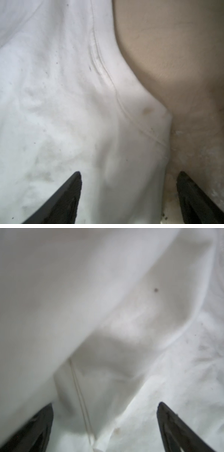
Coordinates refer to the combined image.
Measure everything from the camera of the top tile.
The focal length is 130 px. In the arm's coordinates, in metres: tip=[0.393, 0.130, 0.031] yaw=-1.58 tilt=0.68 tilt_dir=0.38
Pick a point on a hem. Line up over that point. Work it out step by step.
Hem: at (138, 103)
Going straight down, the gripper lands at: (132, 177)
Offset right in the image ≈ 0.006 m
Offset up in the image ≈ 0.059 m
Image right, in the arm's axes = (cos(yaw), sin(yaw)) = (cos(-1.58), sin(-1.58)) = (-0.009, -1.000)
Image up, in the arm's axes = (-sin(yaw), cos(yaw)) = (1.000, -0.009)
Move = offset right * image right + offset up * image up = 0.006 * (-0.009, -1.000) + 0.059 * (1.000, -0.009) = (0.059, -0.007) m
Target = tip + move = (0.393, 0.130) + (0.059, -0.007) = (0.452, 0.123) m
Length of the move = sqrt(0.059^2 + (-0.007)^2) = 0.059 m
Lined up to begin with (within 0.02 m)? 0.059 >= 0.02, so no
